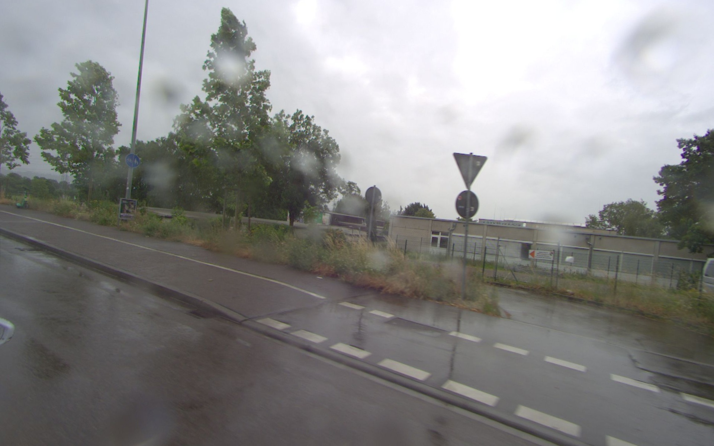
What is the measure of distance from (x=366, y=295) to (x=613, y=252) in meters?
33.9

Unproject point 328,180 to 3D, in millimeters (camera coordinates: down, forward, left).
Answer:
(-6048, 43507, 3545)

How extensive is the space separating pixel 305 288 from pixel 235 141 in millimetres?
9296

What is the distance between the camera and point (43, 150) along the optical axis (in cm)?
2003

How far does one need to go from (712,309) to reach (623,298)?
267 cm

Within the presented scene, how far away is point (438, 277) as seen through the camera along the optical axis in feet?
31.7

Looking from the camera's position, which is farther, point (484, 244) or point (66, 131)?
point (484, 244)

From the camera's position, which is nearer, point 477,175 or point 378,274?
point 477,175

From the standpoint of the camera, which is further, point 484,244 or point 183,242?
point 484,244

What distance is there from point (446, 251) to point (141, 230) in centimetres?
3211

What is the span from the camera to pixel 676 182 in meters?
39.2

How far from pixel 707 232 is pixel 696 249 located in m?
1.74

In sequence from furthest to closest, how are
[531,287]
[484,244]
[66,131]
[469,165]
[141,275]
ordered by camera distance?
[484,244] > [66,131] > [531,287] > [469,165] > [141,275]

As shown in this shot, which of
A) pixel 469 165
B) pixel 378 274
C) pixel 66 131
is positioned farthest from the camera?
pixel 66 131

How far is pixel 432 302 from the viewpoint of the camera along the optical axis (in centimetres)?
811

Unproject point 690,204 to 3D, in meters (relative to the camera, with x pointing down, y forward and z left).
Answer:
(-2.87, 38.47, -34.77)

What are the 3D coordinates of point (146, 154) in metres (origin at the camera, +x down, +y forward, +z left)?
(-12.74, 61.82, 35.71)

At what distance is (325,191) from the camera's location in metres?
47.6

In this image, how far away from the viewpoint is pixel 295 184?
49569mm

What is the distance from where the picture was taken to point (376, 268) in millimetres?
9037

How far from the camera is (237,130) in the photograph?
13.5 meters

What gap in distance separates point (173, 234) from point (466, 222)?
35.6 feet

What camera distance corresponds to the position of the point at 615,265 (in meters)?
33.4
